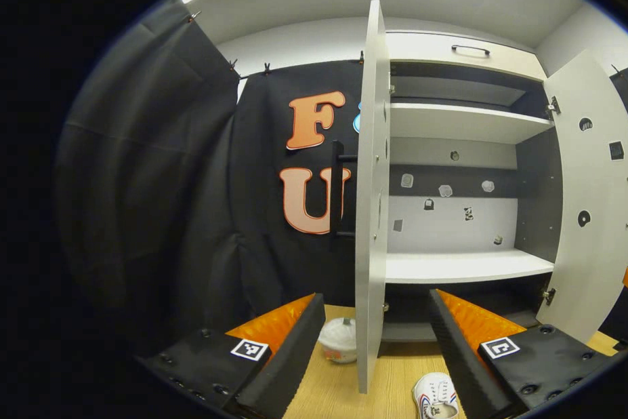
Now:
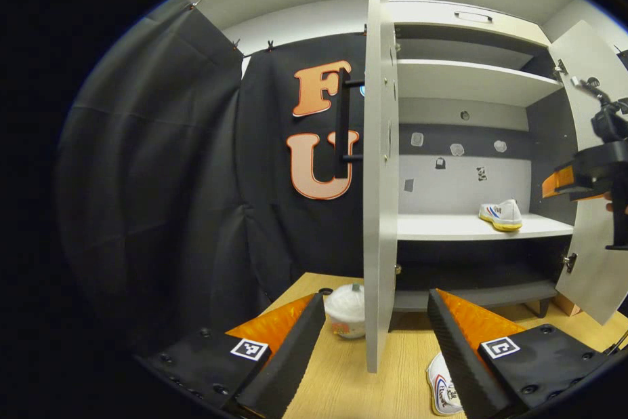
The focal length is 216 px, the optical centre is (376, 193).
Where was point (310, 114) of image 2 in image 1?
[304, 148]
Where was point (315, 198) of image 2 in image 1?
[307, 232]
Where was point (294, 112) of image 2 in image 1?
[288, 144]
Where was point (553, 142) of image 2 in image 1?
[540, 182]
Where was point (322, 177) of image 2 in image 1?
[313, 213]
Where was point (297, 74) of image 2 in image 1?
[291, 103]
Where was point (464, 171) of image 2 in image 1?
[451, 212]
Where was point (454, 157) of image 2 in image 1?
[443, 198]
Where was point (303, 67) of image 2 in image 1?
[298, 95]
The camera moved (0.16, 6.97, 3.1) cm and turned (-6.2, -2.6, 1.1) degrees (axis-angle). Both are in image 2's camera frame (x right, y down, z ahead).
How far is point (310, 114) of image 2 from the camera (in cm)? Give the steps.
In image 1: (304, 148)
Lens distortion: too large to triangulate
Estimated depth ≈ 86.5 cm
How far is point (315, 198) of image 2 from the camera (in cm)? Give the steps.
In image 1: (307, 232)
Lens distortion: too large to triangulate
Estimated depth ≈ 85.9 cm
